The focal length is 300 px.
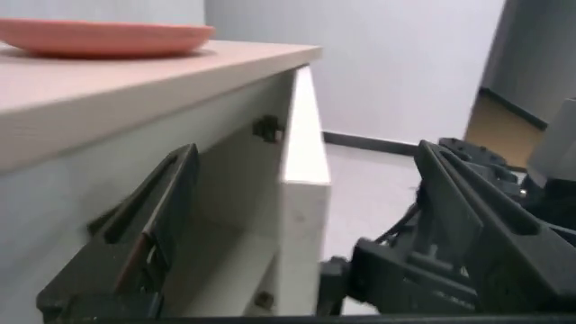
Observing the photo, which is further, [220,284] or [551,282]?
[220,284]

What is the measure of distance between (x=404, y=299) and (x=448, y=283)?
3.0cm

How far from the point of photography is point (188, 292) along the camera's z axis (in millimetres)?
516

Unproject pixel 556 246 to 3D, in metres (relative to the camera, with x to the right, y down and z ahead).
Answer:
(0.066, 0.020, 0.072)

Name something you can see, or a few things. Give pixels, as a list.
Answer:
- plate (107, 36)

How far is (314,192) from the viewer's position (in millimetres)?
100

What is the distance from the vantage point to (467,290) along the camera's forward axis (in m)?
0.18

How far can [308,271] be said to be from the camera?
0.369ft

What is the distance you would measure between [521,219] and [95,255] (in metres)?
0.11

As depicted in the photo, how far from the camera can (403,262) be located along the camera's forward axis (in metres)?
0.20

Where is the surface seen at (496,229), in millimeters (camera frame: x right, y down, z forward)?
(55, 17, 78)

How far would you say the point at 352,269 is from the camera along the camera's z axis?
0.22 metres

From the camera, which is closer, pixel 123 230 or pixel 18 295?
pixel 123 230

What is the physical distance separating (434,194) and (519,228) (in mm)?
33

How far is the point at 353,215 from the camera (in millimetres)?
1295

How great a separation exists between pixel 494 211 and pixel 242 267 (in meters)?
0.55

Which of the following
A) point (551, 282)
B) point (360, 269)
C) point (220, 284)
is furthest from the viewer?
point (220, 284)

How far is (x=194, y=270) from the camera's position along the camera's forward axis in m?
0.56
